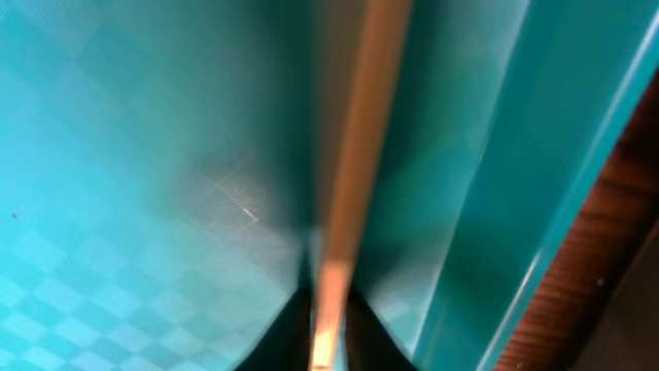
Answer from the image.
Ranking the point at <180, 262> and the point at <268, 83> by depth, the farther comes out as the point at <180, 262>.
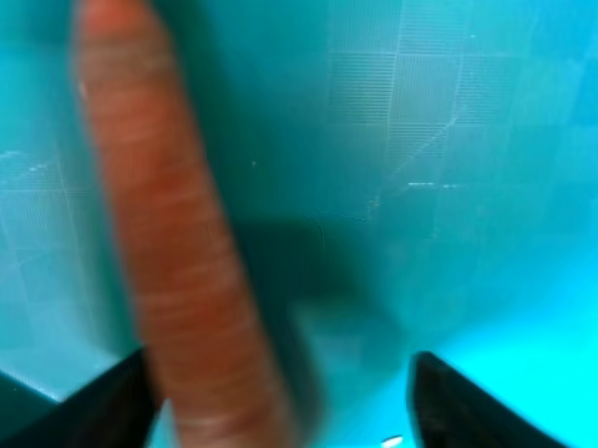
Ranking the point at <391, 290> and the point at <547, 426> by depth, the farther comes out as the point at <547, 426>.
